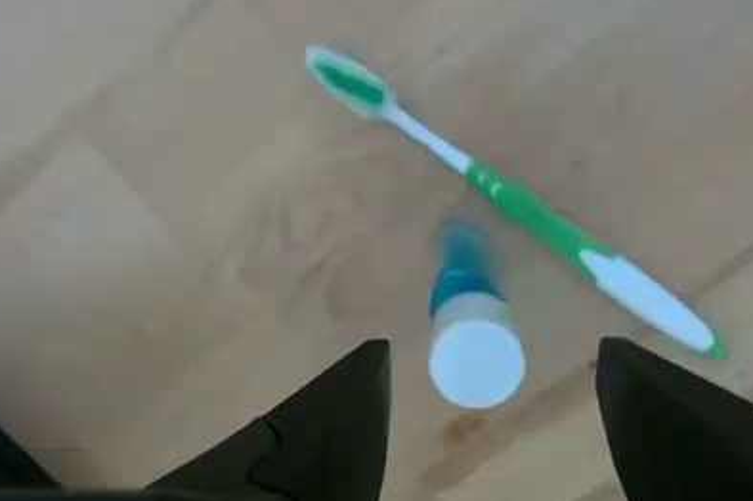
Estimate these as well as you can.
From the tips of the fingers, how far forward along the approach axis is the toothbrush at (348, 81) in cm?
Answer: 11 cm.
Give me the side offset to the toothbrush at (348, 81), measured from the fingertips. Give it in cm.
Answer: Left: 4 cm.
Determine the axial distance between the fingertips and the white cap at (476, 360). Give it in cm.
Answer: 3 cm.
